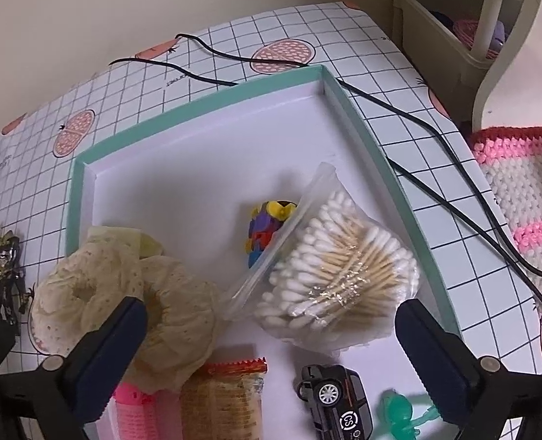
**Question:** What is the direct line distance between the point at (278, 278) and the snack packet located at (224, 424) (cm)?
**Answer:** approximately 8.5 centimetres

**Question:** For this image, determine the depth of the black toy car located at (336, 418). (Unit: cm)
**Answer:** approximately 11.7 centimetres

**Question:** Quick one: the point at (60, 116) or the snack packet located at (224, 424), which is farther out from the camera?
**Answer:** the point at (60, 116)

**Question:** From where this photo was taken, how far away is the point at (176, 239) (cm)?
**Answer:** approximately 20.5 centimetres

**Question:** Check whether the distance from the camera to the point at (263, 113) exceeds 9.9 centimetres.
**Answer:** yes

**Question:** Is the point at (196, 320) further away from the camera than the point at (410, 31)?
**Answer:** no

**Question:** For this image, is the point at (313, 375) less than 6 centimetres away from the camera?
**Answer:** no

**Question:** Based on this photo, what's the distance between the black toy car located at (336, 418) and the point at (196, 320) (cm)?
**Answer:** approximately 8.8 centimetres

